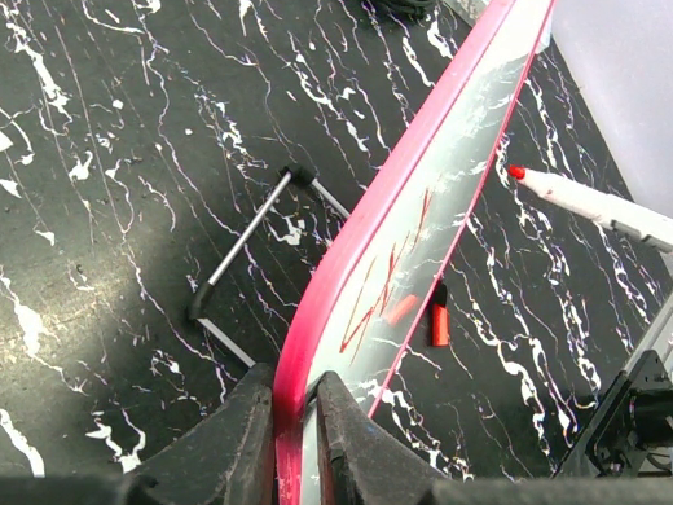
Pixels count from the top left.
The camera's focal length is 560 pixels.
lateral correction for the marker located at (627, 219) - right: 10.3 centimetres
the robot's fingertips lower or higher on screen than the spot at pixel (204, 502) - higher
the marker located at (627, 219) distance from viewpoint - 17.3 centimetres
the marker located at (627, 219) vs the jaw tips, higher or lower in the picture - higher
